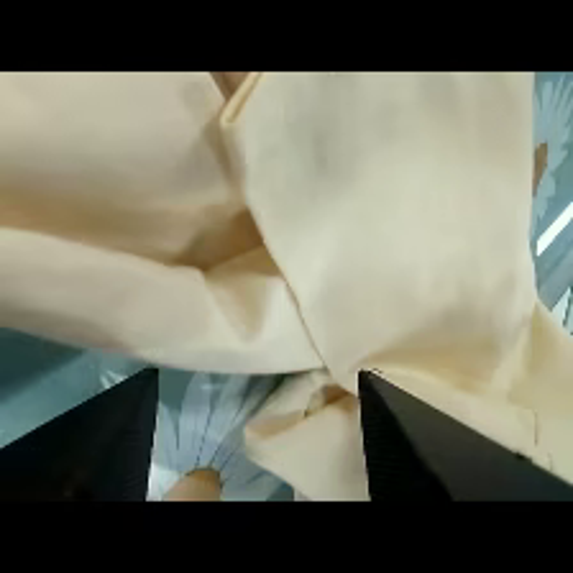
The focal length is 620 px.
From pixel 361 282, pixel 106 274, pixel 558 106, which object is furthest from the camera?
pixel 558 106

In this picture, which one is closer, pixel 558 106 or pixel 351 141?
pixel 351 141

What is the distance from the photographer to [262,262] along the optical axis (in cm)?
17.2

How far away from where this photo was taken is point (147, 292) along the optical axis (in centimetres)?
14.5

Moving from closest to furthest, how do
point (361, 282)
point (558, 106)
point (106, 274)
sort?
point (106, 274)
point (361, 282)
point (558, 106)

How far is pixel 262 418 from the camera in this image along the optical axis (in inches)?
9.15

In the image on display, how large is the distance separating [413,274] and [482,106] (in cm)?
6.0

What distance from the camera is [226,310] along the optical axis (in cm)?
16.5

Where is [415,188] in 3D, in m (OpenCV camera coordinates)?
(0.048, -0.035, 0.200)

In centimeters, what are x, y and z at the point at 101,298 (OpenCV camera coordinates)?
(-3.7, 0.0, 13.6)

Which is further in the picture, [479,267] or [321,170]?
[479,267]

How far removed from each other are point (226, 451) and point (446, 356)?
92 mm

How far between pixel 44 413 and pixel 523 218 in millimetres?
185

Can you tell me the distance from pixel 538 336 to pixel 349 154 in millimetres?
145

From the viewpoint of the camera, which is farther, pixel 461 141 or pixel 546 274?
pixel 546 274

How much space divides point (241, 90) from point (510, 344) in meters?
0.172

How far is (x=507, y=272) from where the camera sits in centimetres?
23.9

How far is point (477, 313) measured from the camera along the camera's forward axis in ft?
0.772

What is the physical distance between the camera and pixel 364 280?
199 mm

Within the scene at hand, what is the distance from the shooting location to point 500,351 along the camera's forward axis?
0.250 meters

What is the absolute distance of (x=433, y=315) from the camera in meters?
0.223

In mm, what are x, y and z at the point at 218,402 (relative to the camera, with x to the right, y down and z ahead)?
(-17, 38, 217)

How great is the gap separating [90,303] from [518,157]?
0.166 meters
